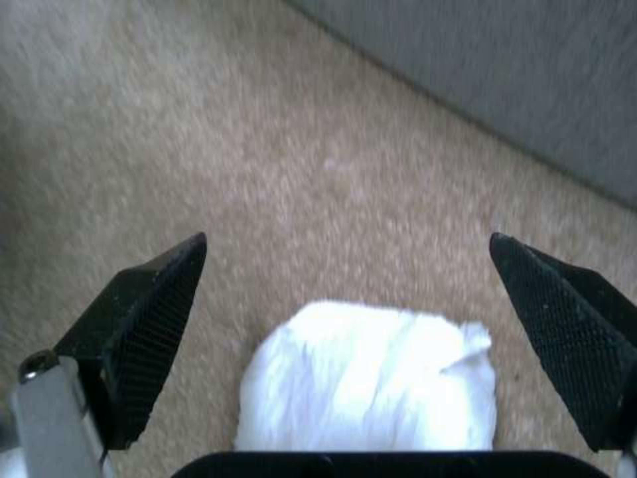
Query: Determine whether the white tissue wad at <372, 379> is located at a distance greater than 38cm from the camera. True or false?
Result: False.
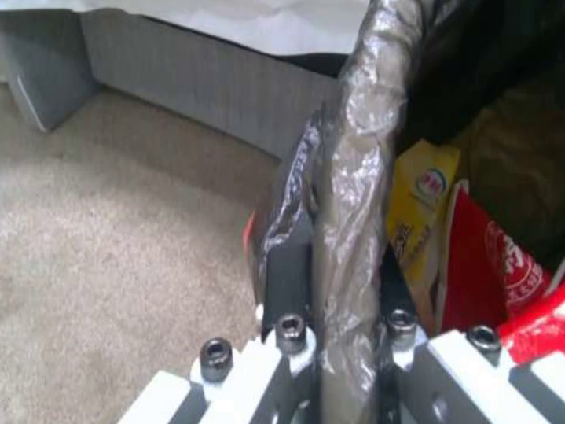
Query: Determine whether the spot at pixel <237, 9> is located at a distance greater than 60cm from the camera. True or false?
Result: False.
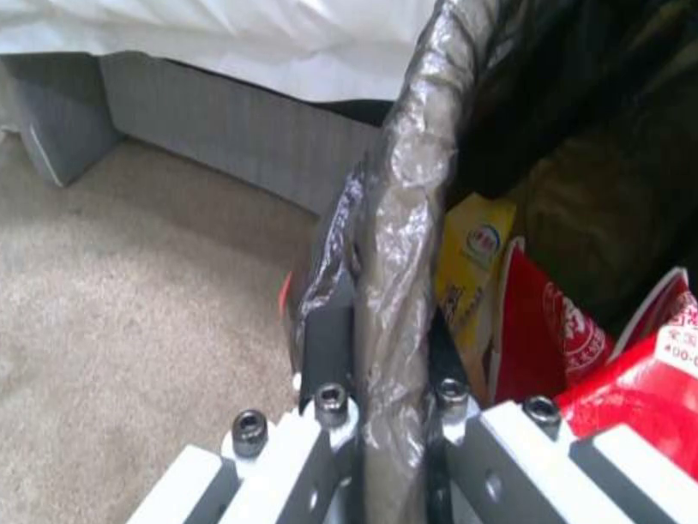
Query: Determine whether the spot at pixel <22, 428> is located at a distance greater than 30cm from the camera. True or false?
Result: True.
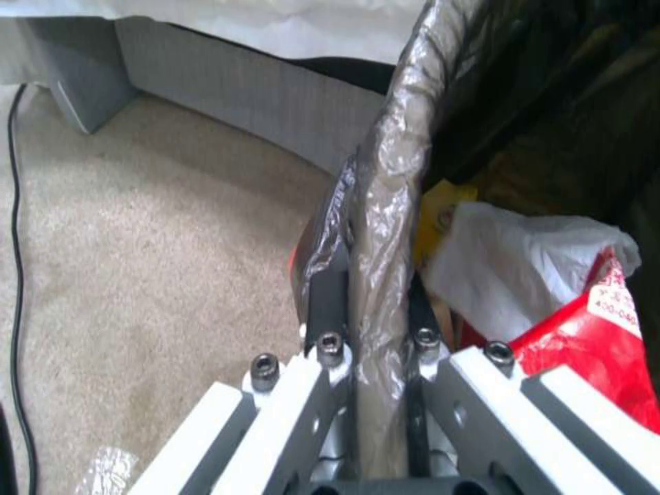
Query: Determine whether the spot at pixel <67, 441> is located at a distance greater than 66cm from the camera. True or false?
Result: False.
